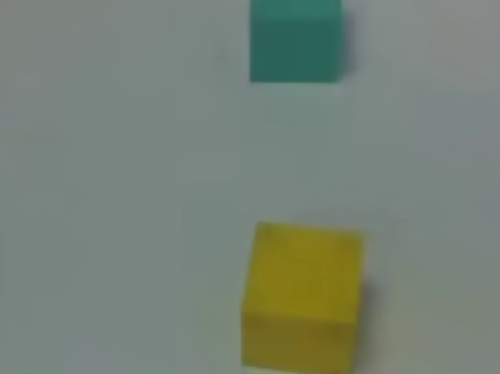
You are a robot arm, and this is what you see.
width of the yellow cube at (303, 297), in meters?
0.039 m
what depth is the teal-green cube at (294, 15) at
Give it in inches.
18.1 in
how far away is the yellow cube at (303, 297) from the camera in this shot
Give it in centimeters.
37.0 cm
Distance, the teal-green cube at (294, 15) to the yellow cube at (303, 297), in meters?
0.147 m
